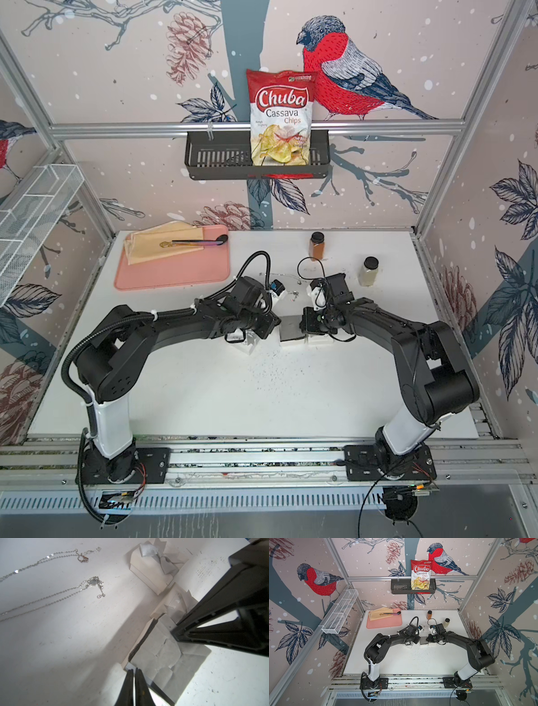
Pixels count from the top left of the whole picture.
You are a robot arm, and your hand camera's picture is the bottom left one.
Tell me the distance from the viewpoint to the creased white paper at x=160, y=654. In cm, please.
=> 10.5
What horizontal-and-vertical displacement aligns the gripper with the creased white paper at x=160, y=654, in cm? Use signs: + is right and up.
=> (2.9, 0.9)
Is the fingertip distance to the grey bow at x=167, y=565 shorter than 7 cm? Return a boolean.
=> False
